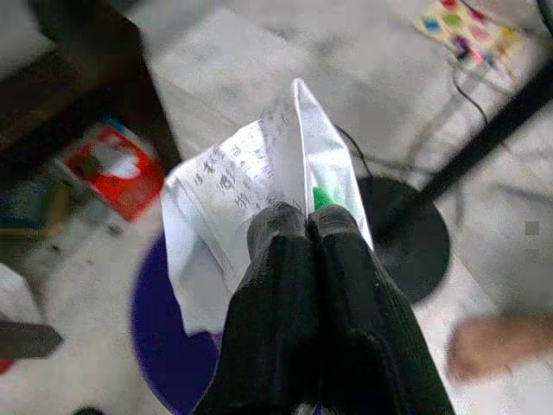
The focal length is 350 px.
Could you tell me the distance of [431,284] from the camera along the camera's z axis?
0.690m

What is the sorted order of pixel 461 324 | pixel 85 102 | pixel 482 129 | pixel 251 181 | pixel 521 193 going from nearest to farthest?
pixel 251 181, pixel 85 102, pixel 482 129, pixel 461 324, pixel 521 193

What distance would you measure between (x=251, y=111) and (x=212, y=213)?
2.373ft

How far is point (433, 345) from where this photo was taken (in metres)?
0.663

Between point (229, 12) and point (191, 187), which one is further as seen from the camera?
point (229, 12)

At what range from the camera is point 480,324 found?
668 millimetres

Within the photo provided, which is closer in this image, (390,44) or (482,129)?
(482,129)

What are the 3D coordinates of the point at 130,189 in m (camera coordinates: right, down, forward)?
(-0.275, -0.025, 0.657)

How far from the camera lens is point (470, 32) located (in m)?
0.960

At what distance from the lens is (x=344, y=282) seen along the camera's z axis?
0.063m

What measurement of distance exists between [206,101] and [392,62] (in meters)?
0.496

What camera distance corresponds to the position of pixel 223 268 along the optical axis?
5.56 inches

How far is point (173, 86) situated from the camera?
2.764ft

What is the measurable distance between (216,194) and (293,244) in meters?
0.081

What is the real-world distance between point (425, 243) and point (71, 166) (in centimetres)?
71.1

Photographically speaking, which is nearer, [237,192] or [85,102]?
[237,192]

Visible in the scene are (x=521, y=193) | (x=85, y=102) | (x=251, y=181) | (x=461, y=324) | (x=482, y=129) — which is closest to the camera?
(x=251, y=181)

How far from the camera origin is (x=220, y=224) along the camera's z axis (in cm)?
14.3

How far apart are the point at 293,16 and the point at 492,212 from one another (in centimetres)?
70.8

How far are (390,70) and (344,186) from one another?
866 mm

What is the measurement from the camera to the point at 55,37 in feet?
1.100

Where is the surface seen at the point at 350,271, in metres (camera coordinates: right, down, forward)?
(0.014, 0.013, 0.064)

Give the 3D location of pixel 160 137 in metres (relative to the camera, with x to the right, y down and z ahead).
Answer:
(-0.164, -0.092, 0.492)
